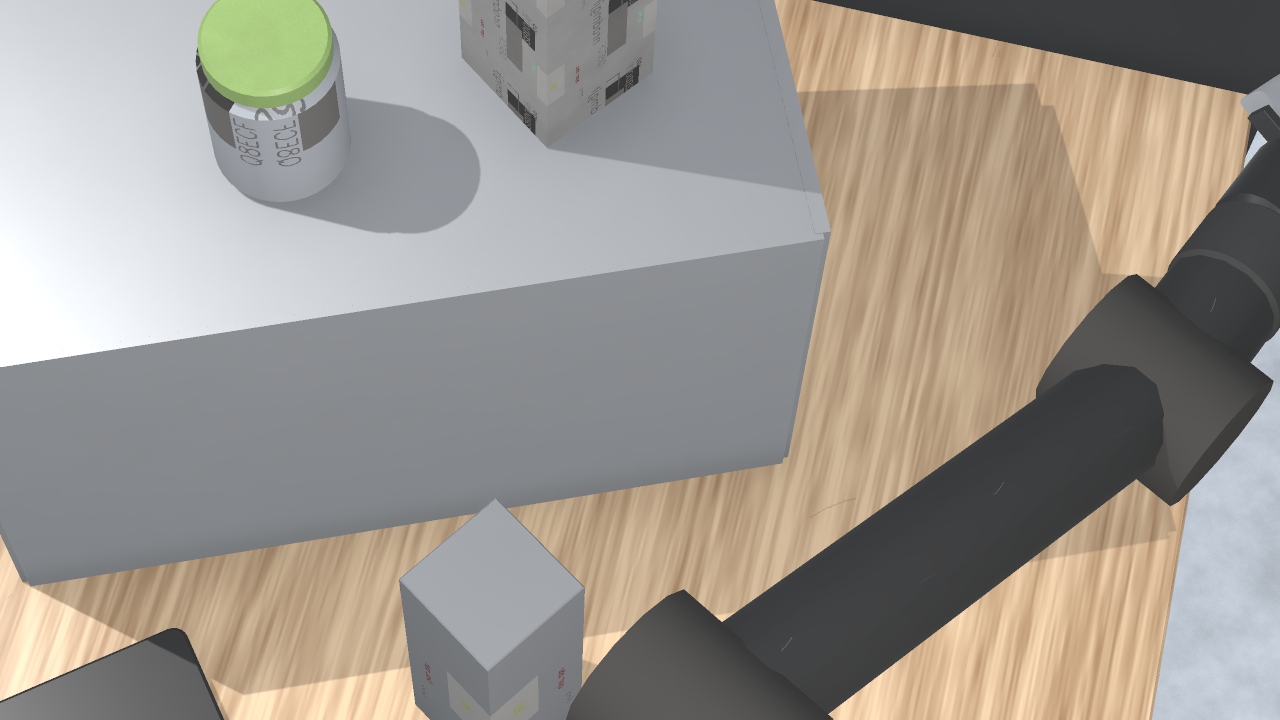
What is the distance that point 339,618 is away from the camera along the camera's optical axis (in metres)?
1.675

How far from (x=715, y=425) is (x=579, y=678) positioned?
17.0 cm

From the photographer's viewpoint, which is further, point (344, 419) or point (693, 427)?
point (693, 427)

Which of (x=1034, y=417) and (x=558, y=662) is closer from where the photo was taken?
(x=1034, y=417)

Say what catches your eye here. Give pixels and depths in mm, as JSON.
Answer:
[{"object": "jar", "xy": [273, 96], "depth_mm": 1368}]

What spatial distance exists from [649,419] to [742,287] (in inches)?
6.24

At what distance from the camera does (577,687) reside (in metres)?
1.608

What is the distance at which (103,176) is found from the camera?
1.466 m

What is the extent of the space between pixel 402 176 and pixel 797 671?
37.5cm

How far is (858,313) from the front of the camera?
5.809ft

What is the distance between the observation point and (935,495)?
132.5 cm

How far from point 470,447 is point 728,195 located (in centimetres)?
24.3

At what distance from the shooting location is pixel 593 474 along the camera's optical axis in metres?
1.686

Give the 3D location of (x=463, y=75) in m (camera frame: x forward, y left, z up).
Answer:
(1.498, 0.093, 0.150)

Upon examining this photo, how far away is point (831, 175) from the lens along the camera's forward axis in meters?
1.812

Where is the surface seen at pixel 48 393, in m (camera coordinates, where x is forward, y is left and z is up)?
(1.455, 0.302, -0.017)

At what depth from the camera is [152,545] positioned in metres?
1.657

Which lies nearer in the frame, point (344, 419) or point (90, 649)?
point (344, 419)
